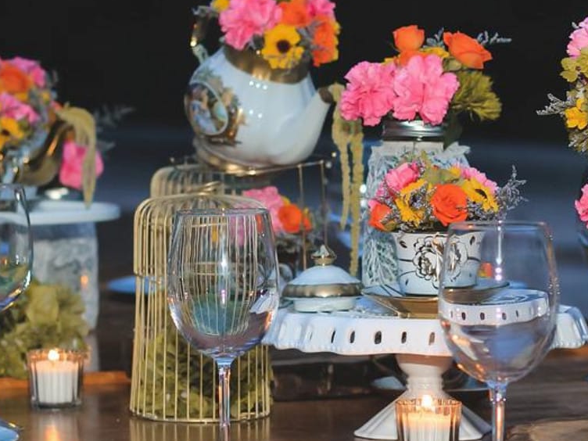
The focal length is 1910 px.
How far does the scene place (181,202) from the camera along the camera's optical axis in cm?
328

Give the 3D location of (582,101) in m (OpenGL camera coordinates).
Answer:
(0.37, 0.15, -2.44)

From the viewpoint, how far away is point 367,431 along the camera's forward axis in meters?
2.92

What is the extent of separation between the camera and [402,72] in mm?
2888

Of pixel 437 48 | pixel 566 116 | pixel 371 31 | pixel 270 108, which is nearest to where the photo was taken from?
pixel 566 116

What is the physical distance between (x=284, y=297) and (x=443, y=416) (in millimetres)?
428

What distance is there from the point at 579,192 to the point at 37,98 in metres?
1.29

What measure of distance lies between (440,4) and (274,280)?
6.18m

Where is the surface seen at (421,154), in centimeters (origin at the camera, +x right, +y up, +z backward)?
(19, 10, -279)

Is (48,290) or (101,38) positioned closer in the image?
(48,290)

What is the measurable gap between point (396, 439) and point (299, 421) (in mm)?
302

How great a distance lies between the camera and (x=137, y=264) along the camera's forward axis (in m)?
3.20

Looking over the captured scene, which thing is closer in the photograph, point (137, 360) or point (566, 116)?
point (566, 116)

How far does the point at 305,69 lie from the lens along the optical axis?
3598mm

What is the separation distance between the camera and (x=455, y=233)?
1.80 m

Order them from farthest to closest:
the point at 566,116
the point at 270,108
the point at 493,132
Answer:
1. the point at 493,132
2. the point at 270,108
3. the point at 566,116

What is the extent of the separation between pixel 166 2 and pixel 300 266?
5.38 metres

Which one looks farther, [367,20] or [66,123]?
[367,20]

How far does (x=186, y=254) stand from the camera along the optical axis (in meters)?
2.11

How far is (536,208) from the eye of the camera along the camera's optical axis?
28.8 feet

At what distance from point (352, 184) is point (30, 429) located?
0.68m

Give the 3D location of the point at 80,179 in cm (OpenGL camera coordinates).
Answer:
(-51, 10, -461)

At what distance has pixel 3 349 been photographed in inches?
141
